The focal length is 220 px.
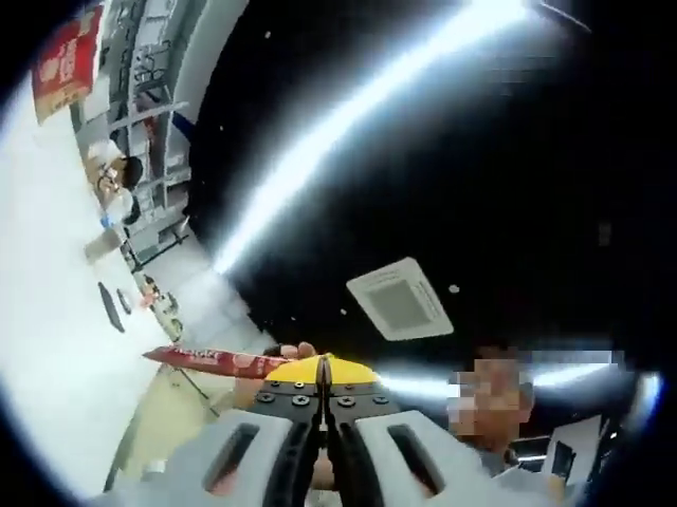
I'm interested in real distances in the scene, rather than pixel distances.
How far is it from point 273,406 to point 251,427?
1.5cm

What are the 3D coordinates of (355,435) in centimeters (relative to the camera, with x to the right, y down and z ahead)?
(0.7, 5.1, 4.8)

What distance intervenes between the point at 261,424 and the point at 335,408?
25mm

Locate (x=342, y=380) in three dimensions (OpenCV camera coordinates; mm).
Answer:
(4, 47, 75)

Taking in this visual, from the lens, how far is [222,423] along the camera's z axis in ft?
0.15

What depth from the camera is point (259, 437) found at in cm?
4.3

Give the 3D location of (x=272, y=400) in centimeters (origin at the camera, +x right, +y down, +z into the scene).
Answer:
(-2.0, 5.0, 6.3)

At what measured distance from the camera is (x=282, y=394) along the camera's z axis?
6.8 cm

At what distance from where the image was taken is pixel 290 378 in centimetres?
7.7

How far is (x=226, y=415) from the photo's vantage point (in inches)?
1.92

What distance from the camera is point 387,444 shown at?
0.04 m

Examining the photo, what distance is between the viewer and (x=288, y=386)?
0.07m

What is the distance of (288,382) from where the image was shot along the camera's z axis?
0.07 m

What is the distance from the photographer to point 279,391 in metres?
0.07

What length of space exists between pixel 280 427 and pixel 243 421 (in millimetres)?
11
